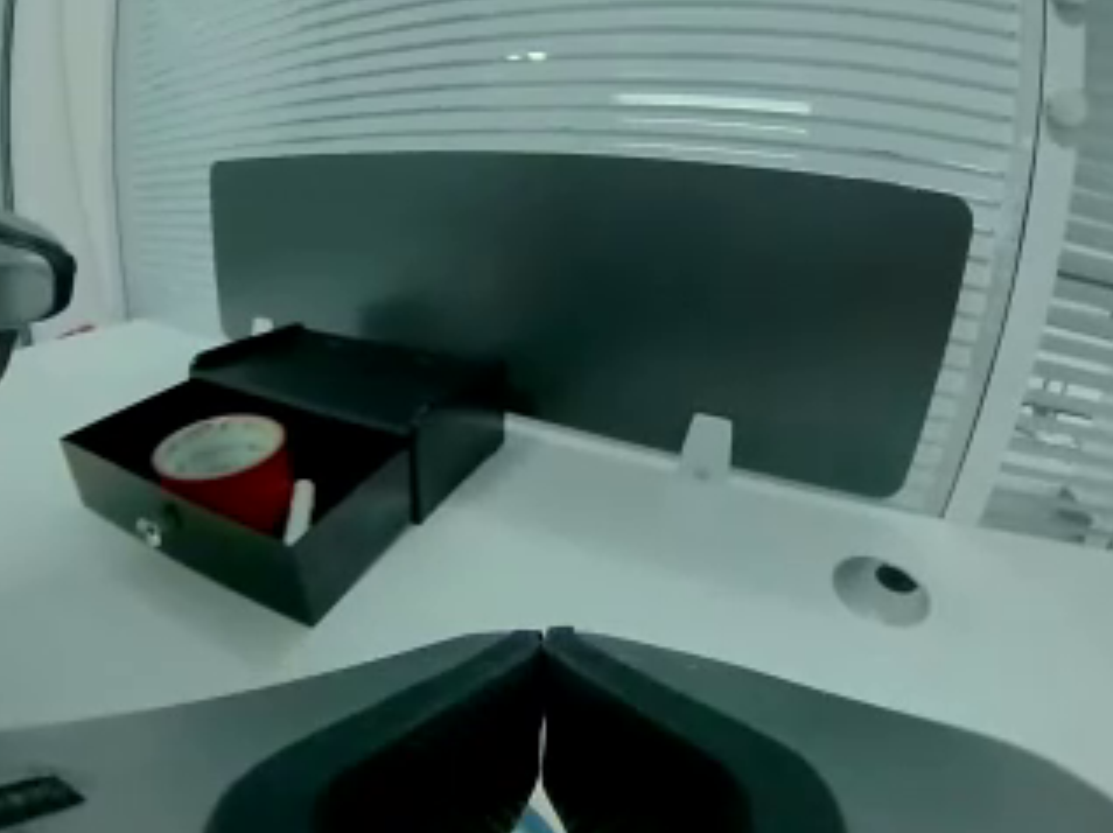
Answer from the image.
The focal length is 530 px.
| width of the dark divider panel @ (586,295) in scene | 23.2 cm |
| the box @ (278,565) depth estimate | 24.1 cm |
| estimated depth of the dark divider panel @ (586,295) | 43.2 cm |
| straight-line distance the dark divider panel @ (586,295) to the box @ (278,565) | 29.9 cm |
